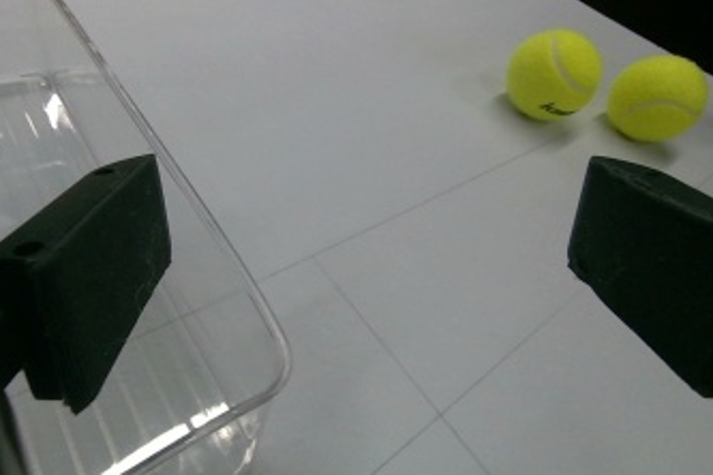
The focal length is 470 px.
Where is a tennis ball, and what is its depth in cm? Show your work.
Pixel: (555, 63)
Opposite edges: (554, 31), (554, 118)
Apparent span = 118 - 31 = 87 px
Physical span ≈ 6.2 cm
Distance from the camera = focal length × physical span / apparent span = 470 × 6.2 / 87 = 33.5 cm
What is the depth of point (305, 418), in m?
0.17
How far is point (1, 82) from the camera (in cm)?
25.5
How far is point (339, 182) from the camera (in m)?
0.27
